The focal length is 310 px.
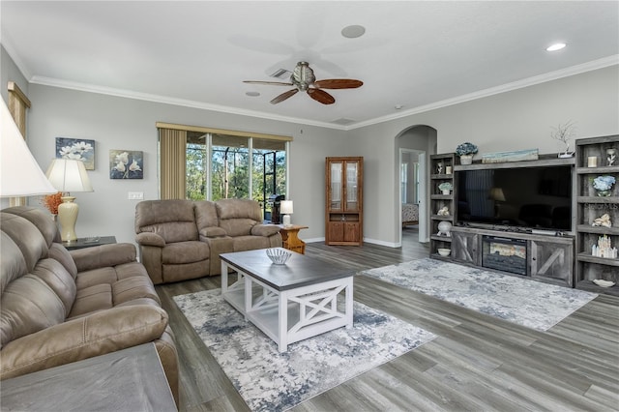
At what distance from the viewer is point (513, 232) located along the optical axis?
4.36 m

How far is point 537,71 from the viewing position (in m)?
4.10

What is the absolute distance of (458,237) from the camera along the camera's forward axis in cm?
494

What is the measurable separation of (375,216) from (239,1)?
5.24 metres

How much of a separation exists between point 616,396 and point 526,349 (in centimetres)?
54

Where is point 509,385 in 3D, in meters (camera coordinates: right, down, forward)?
(1.25, 1.12, 1.91)

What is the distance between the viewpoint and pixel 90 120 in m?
4.66

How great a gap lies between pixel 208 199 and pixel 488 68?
4917 mm

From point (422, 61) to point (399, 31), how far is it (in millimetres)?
857

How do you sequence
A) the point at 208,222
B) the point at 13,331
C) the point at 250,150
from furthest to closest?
the point at 250,150, the point at 208,222, the point at 13,331

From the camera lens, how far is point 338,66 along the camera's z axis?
12.7 feet

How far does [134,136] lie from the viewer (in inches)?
197

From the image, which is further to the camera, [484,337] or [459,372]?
[484,337]

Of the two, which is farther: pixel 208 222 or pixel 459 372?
pixel 208 222

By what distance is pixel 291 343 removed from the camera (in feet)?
7.90

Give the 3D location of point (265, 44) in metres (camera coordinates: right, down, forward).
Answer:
(-0.48, -1.75, 3.30)

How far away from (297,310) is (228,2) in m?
2.80

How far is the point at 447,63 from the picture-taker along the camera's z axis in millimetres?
3834

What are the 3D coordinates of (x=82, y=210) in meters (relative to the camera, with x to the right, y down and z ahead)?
(-3.43, 0.07, 4.61)

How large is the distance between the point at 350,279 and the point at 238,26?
8.65ft

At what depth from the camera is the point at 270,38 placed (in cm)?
317

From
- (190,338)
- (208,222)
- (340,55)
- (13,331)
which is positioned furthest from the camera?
(208,222)

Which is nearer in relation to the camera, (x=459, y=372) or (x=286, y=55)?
(x=459, y=372)
